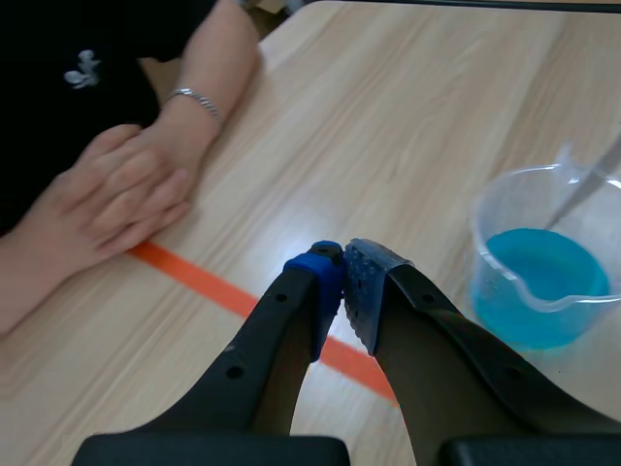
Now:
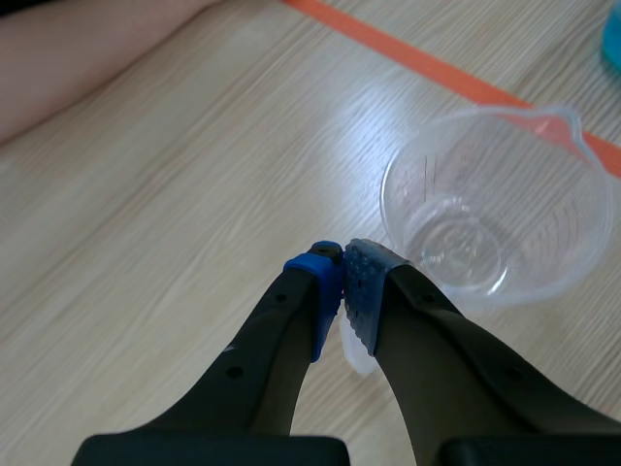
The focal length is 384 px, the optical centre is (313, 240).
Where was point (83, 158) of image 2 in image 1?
out of view
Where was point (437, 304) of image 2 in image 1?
on the gripper
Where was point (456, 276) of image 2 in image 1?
out of view
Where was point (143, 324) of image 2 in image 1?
out of view
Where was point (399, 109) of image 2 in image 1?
hidden
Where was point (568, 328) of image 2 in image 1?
out of view
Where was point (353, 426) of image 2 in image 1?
out of view
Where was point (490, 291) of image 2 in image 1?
out of view
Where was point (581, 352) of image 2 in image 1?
out of view
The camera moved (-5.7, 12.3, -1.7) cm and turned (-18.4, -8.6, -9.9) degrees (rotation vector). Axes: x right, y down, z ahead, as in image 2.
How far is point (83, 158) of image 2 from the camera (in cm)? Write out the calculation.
Match in image 1: out of view, so can't triangulate
Depth by eye ~ 35.6 cm
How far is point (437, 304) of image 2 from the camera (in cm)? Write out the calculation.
Match in image 1: it moves with the camera, so can't triangulate
Depth by eye ~ 7.9 cm
